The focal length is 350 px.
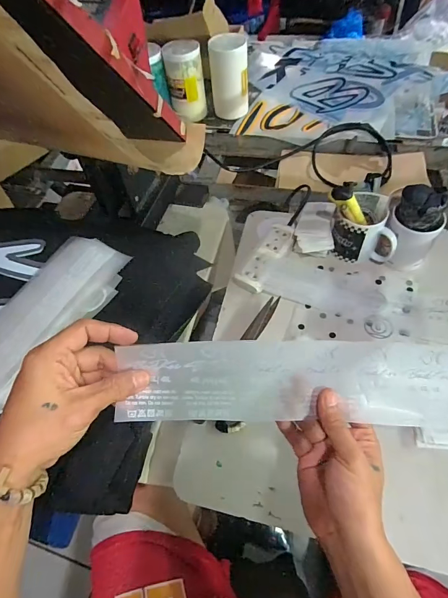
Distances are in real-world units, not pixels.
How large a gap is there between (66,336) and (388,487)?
417mm

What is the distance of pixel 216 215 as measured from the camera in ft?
2.393

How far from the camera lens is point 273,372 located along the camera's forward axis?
33.6cm

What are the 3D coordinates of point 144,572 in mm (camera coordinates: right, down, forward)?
(-102, 349, 441)

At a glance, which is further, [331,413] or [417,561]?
[417,561]

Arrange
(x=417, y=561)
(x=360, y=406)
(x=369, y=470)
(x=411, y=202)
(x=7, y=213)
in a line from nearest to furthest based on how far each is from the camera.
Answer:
(x=369, y=470)
(x=360, y=406)
(x=417, y=561)
(x=411, y=202)
(x=7, y=213)

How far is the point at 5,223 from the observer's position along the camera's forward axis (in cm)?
79.0

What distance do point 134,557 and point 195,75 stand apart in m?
0.963

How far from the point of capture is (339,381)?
13.37 inches

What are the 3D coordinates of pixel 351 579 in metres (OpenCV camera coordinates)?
(0.106, 0.233, 0.288)

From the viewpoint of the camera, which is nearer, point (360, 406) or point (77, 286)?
point (360, 406)

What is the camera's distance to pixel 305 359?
0.337m

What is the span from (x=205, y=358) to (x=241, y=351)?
0.035 m

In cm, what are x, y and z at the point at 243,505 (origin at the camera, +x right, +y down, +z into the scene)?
(2.5, 26.4, 44.3)

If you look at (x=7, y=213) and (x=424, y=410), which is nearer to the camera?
(x=424, y=410)

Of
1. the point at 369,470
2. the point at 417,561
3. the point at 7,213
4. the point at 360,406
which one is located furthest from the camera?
the point at 7,213

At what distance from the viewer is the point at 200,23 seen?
80.4cm

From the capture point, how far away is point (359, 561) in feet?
0.927

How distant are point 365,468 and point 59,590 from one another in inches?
42.72

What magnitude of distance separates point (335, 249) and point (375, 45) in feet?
3.106

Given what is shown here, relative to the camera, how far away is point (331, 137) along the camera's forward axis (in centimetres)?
80.0

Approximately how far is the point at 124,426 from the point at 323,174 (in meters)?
0.690

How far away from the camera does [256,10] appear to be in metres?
1.927
